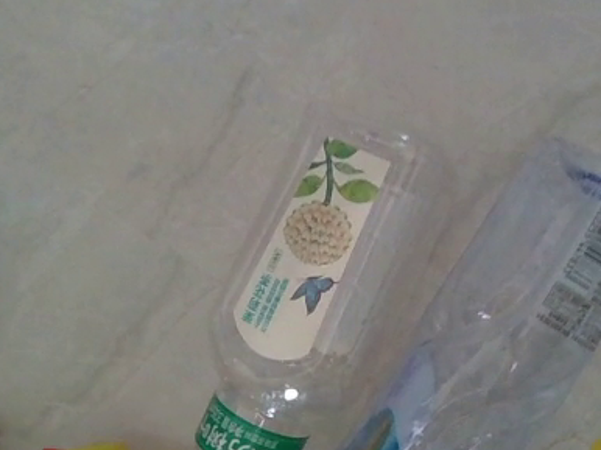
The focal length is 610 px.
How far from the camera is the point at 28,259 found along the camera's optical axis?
0.331 meters

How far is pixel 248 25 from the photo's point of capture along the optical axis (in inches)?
11.99

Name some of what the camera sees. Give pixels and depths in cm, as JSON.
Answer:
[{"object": "bluish bottle", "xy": [511, 365], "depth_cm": 19.1}, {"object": "white-label bottle", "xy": [309, 310], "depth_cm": 20.4}]

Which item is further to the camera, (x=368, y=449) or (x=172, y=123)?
(x=172, y=123)

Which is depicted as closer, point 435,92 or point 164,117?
point 435,92

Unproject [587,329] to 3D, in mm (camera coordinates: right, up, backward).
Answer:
(89, -32, -182)

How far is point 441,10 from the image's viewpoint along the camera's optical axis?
26.8cm

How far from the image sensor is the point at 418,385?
0.215 m

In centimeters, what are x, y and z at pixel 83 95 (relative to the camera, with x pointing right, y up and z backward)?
(-11.5, 6.9, -33.6)

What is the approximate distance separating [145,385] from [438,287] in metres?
0.145

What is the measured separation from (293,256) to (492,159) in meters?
0.097

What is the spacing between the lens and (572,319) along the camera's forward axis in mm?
183

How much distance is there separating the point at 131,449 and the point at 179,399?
0.034 metres

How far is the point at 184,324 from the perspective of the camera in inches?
11.35

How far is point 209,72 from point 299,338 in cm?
16.0

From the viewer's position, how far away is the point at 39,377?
0.315 metres

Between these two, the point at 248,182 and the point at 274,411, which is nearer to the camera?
the point at 274,411

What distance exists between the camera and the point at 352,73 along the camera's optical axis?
0.914 ft
